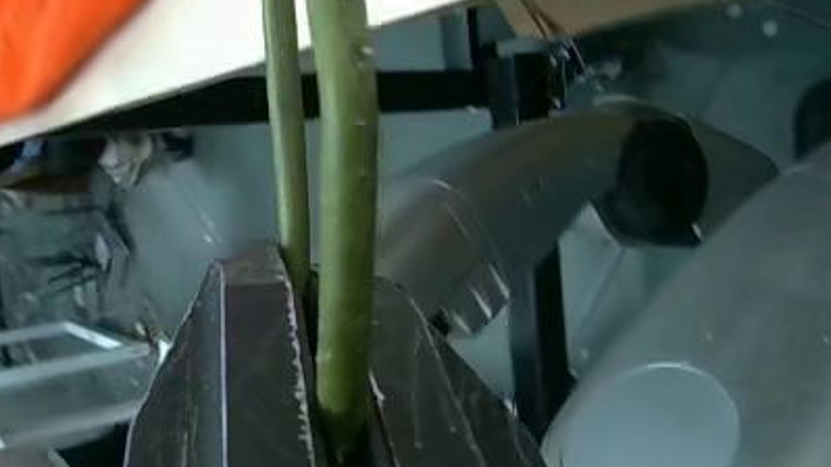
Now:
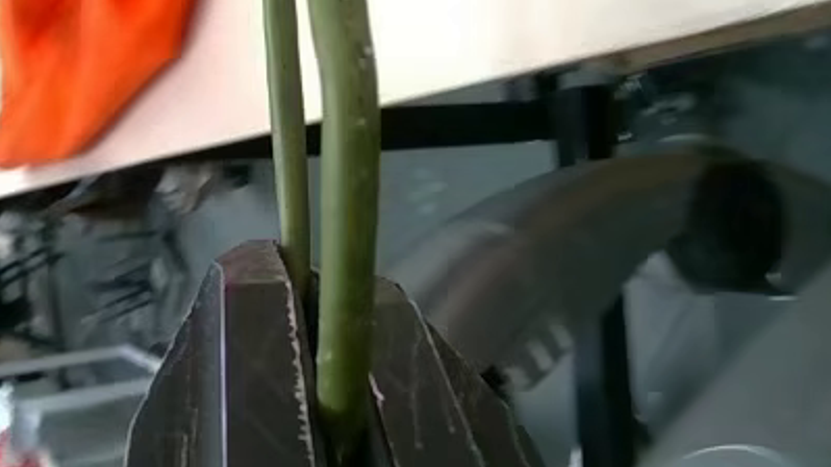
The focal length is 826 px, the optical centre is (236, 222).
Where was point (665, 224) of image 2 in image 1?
[597, 179]
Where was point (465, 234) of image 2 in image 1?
[410, 189]
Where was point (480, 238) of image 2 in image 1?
[421, 196]
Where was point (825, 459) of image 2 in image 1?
[744, 372]
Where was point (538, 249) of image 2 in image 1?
[479, 201]
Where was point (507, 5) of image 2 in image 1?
out of view
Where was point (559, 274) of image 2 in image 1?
[499, 225]
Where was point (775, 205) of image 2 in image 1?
[698, 160]
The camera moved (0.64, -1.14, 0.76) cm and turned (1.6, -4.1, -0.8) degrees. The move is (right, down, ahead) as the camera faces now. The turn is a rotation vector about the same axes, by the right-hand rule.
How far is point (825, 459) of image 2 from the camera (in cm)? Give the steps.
In image 1: (744, 372)
Lens distortion: too large to triangulate
Depth by eye ~ 21.9 cm
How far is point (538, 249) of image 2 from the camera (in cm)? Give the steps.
In image 1: (479, 201)
Lens distortion: small
Corrected for the turn = (479, 201) rotated by (-1.6, 4.1, 0.8) degrees = (545, 228)
Shift in y = 228 - 249 = -21 px
Pixels from centre = 228 - 222 = 6 px
Depth = (focal length * move down - pixels from centre * move ahead) / shift = (826 * (-1.14) - 6 * 0.76) / (-21) = (-941.64 - 4.56) / (-21) = -946.2 / (-21) = 45.1 cm
